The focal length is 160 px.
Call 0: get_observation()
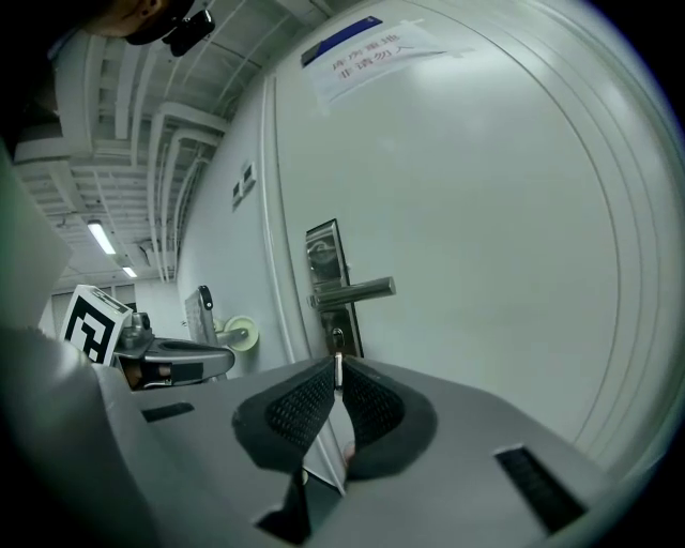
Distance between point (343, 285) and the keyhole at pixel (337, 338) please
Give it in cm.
approx. 9.8 centimetres
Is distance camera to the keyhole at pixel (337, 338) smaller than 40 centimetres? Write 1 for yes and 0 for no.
1
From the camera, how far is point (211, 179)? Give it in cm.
approx. 85.3 centimetres
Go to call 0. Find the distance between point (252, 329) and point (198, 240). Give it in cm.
approx. 113.3 centimetres
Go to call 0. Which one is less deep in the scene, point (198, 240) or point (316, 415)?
point (316, 415)
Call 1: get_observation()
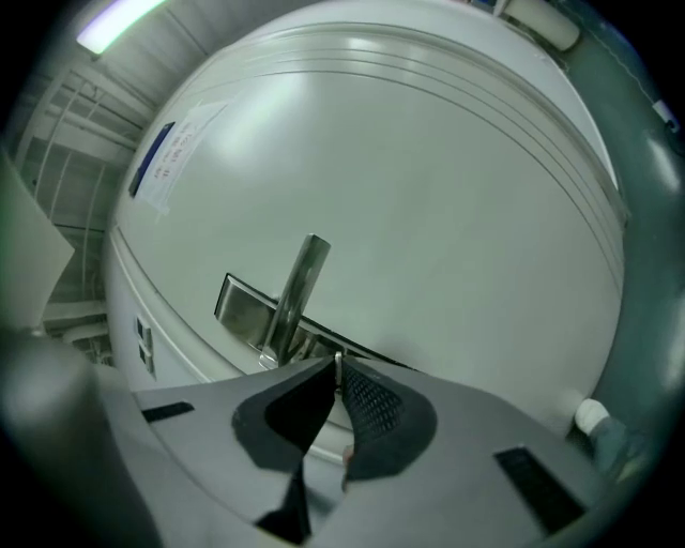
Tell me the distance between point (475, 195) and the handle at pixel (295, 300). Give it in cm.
approx. 24.8 centimetres
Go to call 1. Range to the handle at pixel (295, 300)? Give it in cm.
approx. 12.1 centimetres
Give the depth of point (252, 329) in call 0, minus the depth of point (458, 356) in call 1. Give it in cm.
33.5 centimetres
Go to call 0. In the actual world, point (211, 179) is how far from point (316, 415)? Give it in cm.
approx. 141.8 centimetres
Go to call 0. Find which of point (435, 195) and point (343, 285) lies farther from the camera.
point (343, 285)
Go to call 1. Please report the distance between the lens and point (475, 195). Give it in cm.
approx. 16.4 centimetres
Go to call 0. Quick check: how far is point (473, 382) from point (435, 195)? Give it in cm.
approx. 26.9 centimetres
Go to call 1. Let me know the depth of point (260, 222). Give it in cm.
approx. 19.5 centimetres
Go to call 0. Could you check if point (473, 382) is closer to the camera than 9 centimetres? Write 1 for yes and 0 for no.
0
